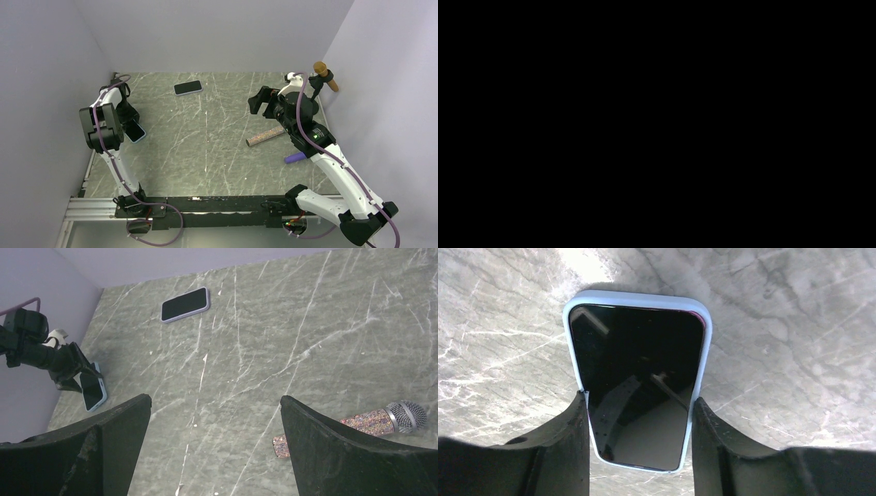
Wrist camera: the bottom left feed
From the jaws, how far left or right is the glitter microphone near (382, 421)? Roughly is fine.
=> Compared with the fingertips, the glitter microphone near (382, 421) sits off to the side by 249 millimetres right.
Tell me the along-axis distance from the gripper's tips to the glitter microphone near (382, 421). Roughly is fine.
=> In the pointing direction, the distance still to close between the jaws and the glitter microphone near (382, 421) is 79 millimetres.
